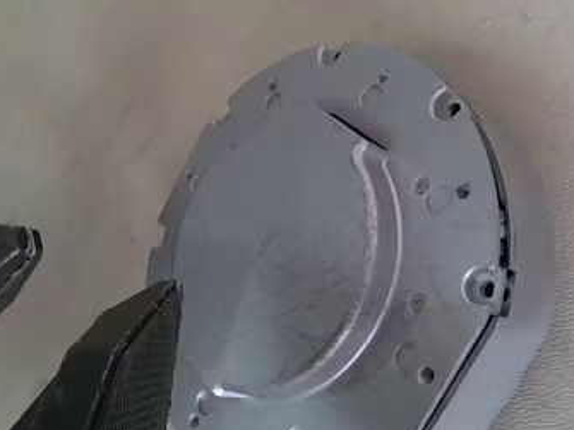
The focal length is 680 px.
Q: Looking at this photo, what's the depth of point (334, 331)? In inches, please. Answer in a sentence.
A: The depth is 4.8 in.
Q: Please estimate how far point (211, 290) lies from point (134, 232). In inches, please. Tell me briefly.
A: Around 3.2 in.
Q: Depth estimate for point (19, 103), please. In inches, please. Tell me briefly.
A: Depth: 11.4 in.
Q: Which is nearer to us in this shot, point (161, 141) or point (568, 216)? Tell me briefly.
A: Going with point (568, 216).
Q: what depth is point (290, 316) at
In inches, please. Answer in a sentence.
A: The camera is 5.1 in from point (290, 316).
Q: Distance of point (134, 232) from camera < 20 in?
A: yep
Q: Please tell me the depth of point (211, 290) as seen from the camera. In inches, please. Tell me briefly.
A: About 5.8 in.
